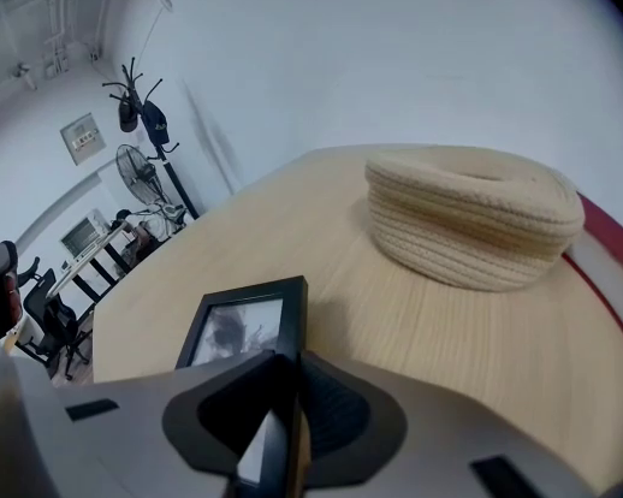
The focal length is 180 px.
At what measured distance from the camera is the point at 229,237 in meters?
0.321

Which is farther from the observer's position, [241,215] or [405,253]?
[241,215]

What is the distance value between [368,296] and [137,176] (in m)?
2.465

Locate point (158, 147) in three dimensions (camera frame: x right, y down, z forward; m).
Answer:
(-0.965, -0.691, 0.858)

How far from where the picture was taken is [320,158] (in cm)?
65.2

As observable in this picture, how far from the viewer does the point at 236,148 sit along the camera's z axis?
3.537 feet

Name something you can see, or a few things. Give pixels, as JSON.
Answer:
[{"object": "round woven rope basket", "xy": [472, 219]}]

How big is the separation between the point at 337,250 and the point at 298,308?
122 millimetres

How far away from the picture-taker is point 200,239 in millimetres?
346

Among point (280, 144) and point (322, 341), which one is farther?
point (280, 144)

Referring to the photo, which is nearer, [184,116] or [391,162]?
[391,162]

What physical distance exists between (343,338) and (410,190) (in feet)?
0.444

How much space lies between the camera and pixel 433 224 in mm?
145

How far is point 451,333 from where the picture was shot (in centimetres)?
12.0

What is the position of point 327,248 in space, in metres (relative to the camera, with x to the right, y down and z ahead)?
(0.021, -0.001, 0.233)

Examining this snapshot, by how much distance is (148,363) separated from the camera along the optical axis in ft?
0.443

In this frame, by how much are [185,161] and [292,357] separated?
2.096m

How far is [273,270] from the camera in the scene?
0.222 metres
